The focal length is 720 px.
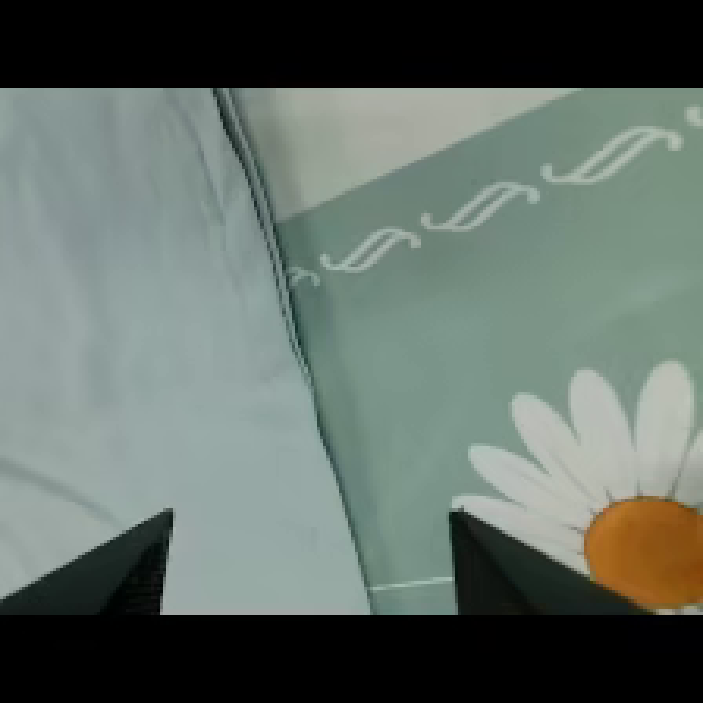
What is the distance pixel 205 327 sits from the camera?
0.270m

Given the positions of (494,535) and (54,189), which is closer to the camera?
(494,535)

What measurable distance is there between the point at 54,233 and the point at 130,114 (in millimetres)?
61

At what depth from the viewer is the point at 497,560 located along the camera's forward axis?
0.526ft

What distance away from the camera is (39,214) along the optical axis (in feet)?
0.924

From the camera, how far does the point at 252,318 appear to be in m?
0.260

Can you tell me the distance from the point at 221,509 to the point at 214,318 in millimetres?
84

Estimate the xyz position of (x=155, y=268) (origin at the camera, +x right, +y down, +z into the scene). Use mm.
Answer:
(-56, -46, 269)

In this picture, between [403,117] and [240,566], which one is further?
[240,566]

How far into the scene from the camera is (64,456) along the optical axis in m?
0.328

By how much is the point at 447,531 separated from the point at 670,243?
0.397 feet

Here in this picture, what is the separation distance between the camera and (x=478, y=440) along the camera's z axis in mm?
242

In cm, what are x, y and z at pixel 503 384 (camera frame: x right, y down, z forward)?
(6.4, -0.2, 23.2)

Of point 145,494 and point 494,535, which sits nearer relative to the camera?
point 494,535

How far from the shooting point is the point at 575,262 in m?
0.209

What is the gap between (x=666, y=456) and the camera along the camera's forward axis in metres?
0.219

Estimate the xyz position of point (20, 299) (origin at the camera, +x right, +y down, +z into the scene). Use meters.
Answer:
(-0.119, -0.038, 0.302)

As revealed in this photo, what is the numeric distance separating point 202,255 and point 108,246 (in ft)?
0.137

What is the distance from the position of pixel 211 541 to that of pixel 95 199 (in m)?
0.148

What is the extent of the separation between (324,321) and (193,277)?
0.175 ft

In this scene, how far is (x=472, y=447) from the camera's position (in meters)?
0.244
